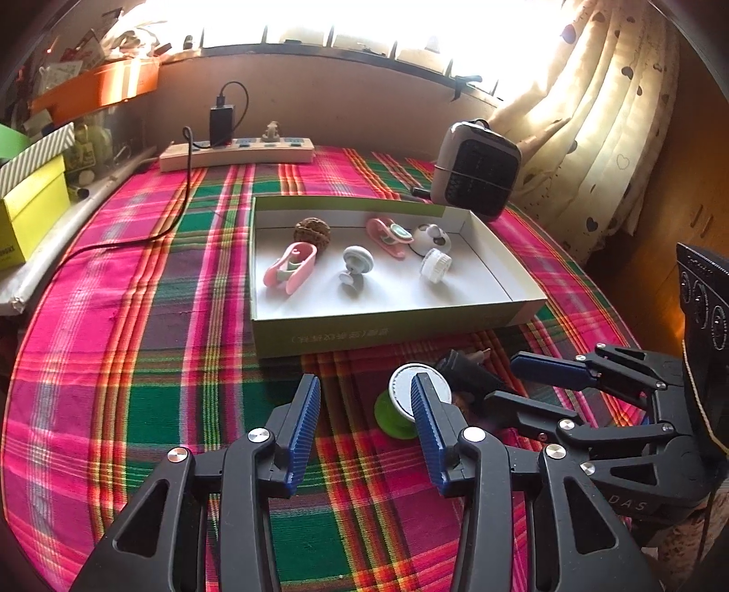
viewer distance to the spot at pixel (184, 402)	128 mm.
extra depth of the spot at pixel (264, 102) over the spot at pixel (208, 427)	310 mm.
camera proximity the spot at pixel (480, 297) vs the spot at pixel (460, 166)	The spot at pixel (480, 297).
